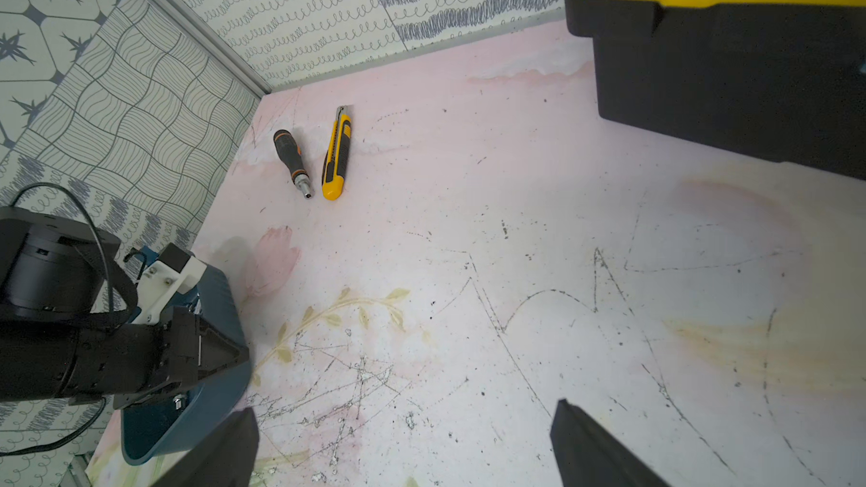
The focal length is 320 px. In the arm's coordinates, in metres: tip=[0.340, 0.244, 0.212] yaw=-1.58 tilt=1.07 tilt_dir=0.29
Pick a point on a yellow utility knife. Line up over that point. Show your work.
Yellow utility knife: at (339, 149)
Going straight down, the gripper lands at: (525, 440)
Gap right in the image ~ -0.193 m
Gap up in the image ~ 0.343 m
Image right, in the arm's axes = (cos(yaw), sin(yaw)) = (cos(-1.58), sin(-1.58)) = (-0.009, -1.000)
Image up, in the arm's axes = (-sin(yaw), cos(yaw)) = (1.000, -0.009)
Move = gap right * image right + gap up * image up = -0.193 * (-0.009, -1.000) + 0.343 * (1.000, -0.009) = (0.345, 0.190) m
Goal = tip + move = (0.340, 0.244) + (0.345, 0.190) = (0.685, 0.434) m
Distance to move = sqrt(0.345**2 + 0.190**2) = 0.394 m
Already lined up (within 0.02 m)? 0.394 >= 0.02, so no
